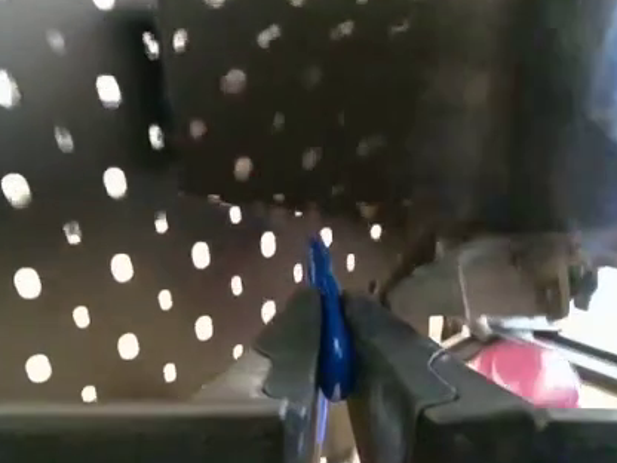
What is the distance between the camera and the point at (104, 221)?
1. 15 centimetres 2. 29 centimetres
1
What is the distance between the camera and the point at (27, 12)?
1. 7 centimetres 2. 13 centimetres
2
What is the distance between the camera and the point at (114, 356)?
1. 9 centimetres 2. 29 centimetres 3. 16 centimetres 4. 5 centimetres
3
